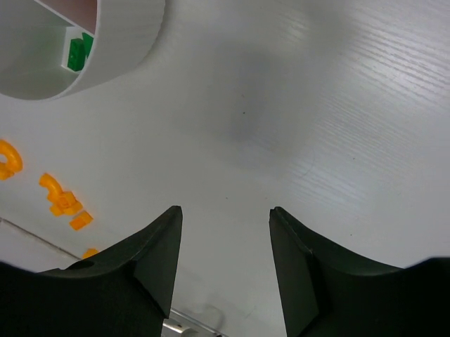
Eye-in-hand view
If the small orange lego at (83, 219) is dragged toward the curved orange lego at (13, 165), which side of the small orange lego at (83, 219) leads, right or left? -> Left.
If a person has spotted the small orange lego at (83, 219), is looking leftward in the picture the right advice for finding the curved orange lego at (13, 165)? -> Yes.
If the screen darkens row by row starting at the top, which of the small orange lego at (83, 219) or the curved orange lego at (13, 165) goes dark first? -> The curved orange lego.
